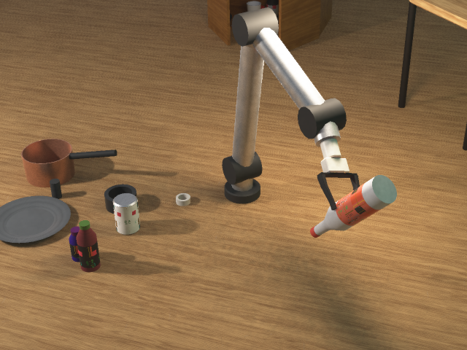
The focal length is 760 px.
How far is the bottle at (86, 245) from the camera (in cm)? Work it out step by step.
Actual span ~ 5.5 cm
Edge pixels: (77, 247), (97, 244)
Span in the image = sqrt((97 - 77)**2 + (247 - 244)**2) = 20 px
Depth = focal length * actual span / span in the image = 760 * 5.5 / 20 = 209.0 cm
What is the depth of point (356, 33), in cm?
367.7
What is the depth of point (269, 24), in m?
2.080
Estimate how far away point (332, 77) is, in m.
3.251
